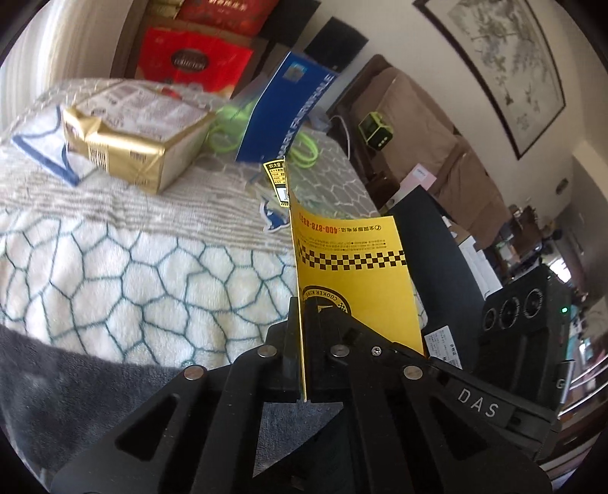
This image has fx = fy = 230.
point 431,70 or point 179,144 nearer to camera point 179,144
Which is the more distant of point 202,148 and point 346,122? point 346,122
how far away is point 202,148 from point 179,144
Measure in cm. 8.1 cm
